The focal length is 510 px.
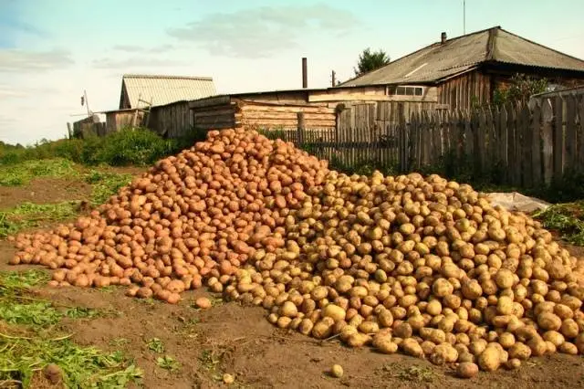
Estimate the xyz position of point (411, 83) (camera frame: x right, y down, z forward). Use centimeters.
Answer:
(473, -440, 2005)

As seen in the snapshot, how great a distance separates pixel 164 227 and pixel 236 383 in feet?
10.4

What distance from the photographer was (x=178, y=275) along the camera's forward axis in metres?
5.43

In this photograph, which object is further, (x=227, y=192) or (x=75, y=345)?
(x=227, y=192)

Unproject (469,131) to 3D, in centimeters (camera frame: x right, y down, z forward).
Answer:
(347, -124, 988)

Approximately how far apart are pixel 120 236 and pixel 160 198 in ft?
2.49

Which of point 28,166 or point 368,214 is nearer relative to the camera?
point 368,214

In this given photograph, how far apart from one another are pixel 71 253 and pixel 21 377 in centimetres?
332

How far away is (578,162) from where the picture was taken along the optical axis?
8.33 m

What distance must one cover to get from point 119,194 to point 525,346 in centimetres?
556

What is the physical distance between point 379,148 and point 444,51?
16100 millimetres

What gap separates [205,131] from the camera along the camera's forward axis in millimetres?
17766

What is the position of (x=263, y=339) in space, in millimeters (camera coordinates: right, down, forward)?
(-234, 1177, 4109)

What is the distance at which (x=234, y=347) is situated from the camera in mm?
3943

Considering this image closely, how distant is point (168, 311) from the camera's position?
4.75 metres

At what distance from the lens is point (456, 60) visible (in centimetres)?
2231

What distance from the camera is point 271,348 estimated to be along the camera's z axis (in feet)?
12.8

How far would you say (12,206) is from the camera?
9.76m

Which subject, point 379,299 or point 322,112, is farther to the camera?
point 322,112

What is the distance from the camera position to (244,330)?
4301mm

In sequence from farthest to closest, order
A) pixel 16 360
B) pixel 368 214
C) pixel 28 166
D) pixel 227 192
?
pixel 28 166 → pixel 227 192 → pixel 368 214 → pixel 16 360

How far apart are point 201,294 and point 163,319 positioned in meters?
0.78

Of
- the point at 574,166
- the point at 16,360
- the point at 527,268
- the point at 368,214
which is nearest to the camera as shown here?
the point at 16,360
